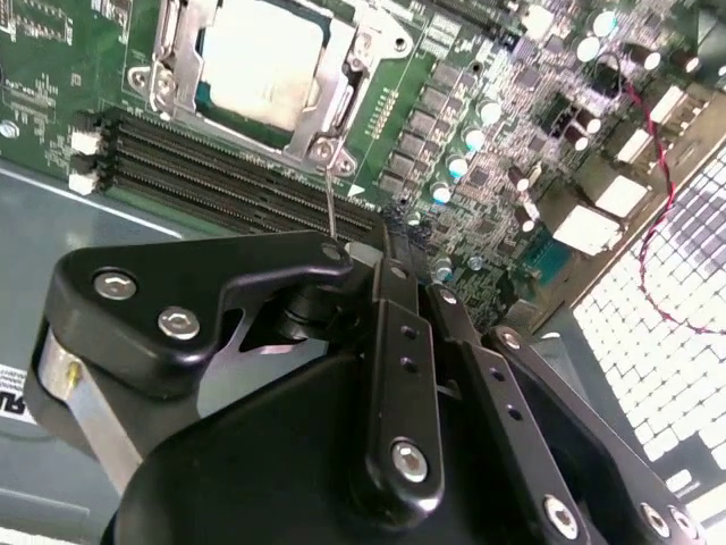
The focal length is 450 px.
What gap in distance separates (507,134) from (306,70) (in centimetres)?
8.9

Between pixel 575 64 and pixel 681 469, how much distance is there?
0.149m

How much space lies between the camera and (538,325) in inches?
8.68

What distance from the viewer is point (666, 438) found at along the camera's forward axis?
0.141 meters

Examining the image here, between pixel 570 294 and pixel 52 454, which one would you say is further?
pixel 570 294

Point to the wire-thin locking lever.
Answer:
(330, 192)

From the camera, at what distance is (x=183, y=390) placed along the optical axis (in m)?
0.072

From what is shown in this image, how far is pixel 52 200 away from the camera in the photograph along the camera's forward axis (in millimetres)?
206

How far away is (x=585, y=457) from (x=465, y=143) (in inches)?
5.34

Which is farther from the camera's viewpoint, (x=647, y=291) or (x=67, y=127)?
(x=67, y=127)

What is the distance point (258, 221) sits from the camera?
0.223 meters

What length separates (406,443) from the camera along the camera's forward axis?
0.213 ft

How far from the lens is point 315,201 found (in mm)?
217

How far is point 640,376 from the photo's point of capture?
6.21 inches

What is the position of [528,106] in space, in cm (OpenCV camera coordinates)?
(7.0, -6.9, 18.8)

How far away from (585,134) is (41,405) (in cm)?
20.1

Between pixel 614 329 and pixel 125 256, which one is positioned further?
pixel 614 329

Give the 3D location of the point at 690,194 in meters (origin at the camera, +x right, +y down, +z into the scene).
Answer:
(0.122, -0.028, 0.164)
